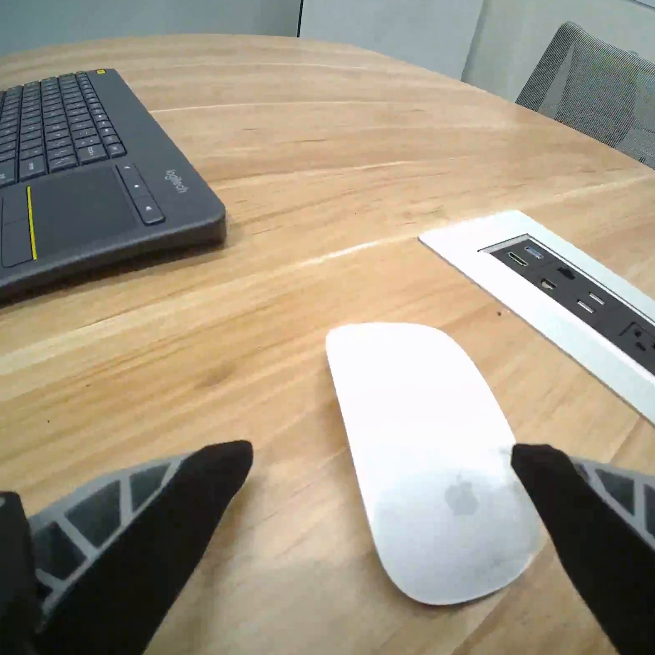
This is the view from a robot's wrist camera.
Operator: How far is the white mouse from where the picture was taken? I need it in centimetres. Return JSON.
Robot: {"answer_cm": 11.7}
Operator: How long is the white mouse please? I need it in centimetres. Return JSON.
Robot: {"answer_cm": 10.8}
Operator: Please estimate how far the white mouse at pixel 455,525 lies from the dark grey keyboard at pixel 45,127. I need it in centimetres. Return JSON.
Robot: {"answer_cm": 35.6}
